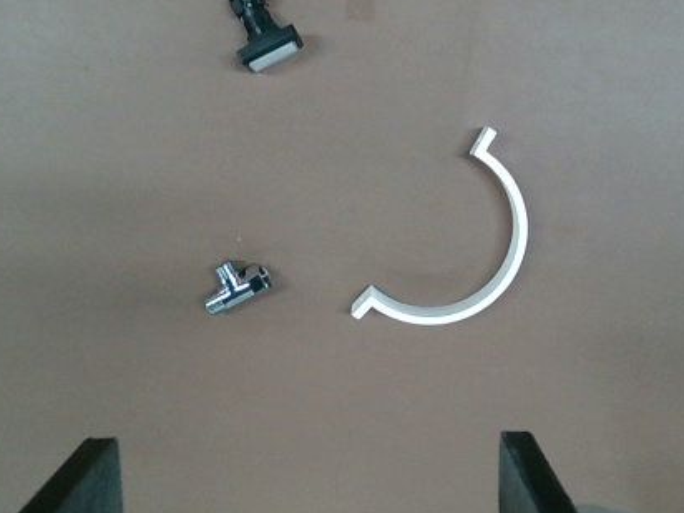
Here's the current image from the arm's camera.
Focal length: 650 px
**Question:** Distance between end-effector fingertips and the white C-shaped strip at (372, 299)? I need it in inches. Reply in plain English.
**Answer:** Straight-line range from the fingertips to the white C-shaped strip at (372, 299): 15.4 in.

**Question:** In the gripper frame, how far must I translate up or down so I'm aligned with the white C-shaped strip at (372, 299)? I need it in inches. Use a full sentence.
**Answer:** The TCP, moving up or down in gripper coordinates to center on the white C-shaped strip at (372, 299), needs to go 2.0 in down.

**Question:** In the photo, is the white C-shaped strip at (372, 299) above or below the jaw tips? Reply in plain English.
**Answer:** In the photo, the white C-shaped strip at (372, 299) is above the jaw tips.

